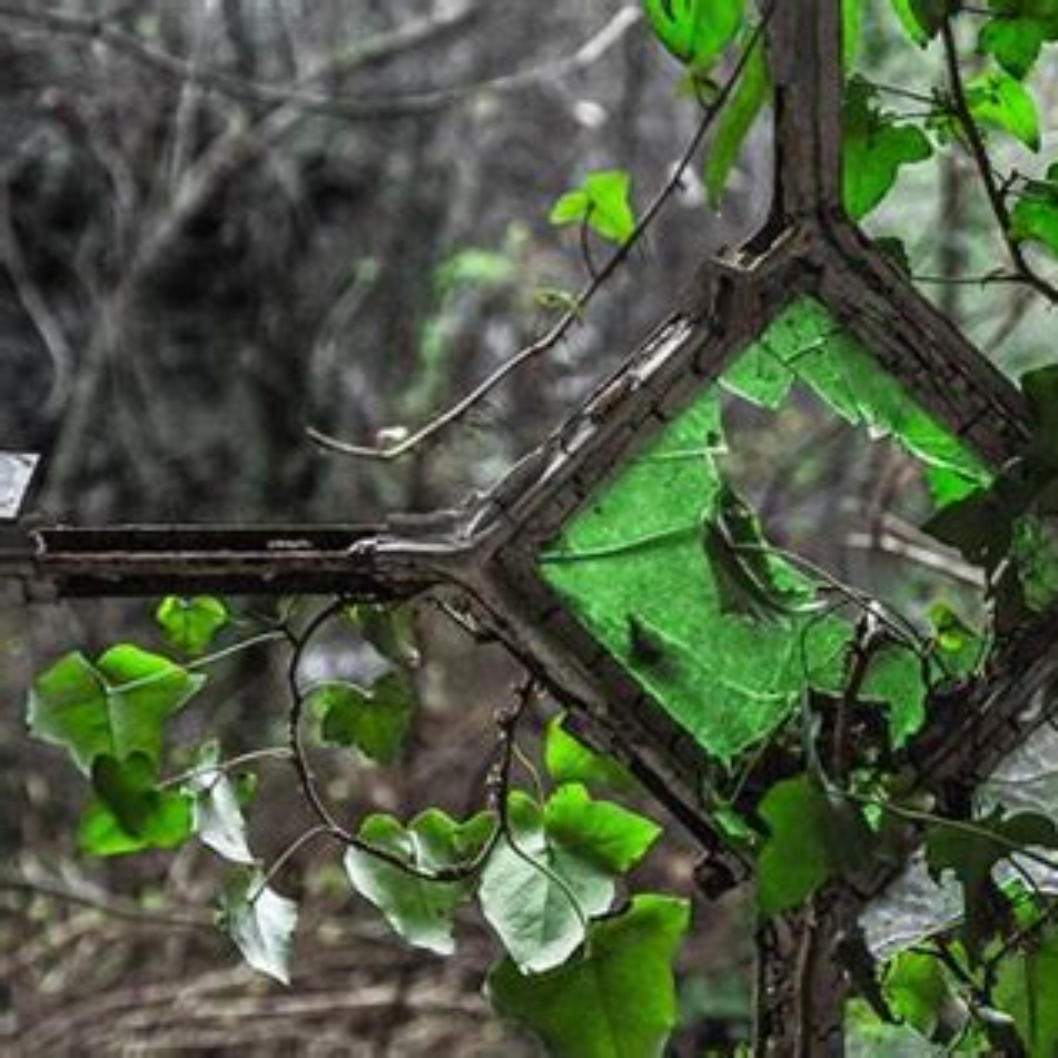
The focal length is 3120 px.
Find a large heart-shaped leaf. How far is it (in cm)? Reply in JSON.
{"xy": [108, 702], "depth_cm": 102.2}
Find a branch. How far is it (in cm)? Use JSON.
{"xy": [569, 312], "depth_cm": 107.9}
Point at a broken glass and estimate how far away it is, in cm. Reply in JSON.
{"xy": [722, 559], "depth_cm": 99.1}
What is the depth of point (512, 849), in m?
1.019
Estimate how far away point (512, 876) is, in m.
1.014
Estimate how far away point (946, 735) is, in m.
1.010
